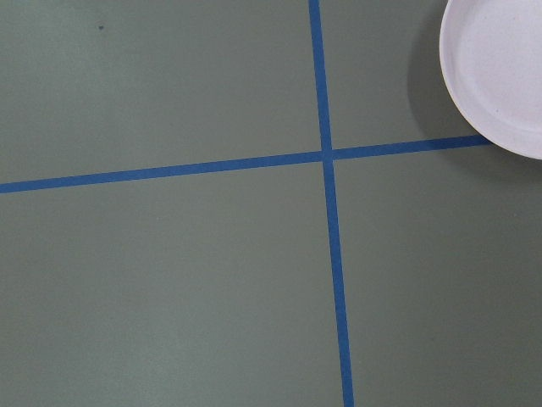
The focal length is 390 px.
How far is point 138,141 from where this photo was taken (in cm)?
40.2

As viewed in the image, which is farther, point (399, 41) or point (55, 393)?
point (55, 393)

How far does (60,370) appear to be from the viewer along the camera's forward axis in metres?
0.422

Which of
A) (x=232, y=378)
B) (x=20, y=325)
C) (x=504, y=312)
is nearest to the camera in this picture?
(x=504, y=312)

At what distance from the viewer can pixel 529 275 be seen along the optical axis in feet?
1.184

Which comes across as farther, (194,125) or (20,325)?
(20,325)

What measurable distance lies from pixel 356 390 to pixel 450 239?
0.172 meters

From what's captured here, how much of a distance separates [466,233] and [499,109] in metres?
0.115

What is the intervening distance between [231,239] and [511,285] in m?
0.267

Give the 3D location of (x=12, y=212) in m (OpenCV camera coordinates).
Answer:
(-0.278, 0.008, 0.421)

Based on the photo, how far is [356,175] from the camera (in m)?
0.377

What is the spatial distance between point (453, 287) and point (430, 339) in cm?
5.5

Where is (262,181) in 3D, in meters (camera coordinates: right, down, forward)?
(-0.008, -0.024, 0.388)

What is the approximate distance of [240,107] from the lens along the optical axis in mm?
388

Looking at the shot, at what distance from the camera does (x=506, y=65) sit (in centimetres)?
35.1

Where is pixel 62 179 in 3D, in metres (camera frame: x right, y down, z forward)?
(-0.219, -0.027, 0.413)

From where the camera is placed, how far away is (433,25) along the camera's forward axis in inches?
14.26

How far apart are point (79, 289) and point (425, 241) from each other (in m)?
0.356

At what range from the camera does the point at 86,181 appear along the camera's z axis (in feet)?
1.345

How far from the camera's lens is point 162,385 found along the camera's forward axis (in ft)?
1.341

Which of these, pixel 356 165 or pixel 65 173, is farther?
pixel 65 173

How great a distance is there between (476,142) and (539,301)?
15.8cm

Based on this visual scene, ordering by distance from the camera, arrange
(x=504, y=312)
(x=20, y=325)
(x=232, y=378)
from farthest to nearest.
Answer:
(x=20, y=325), (x=232, y=378), (x=504, y=312)
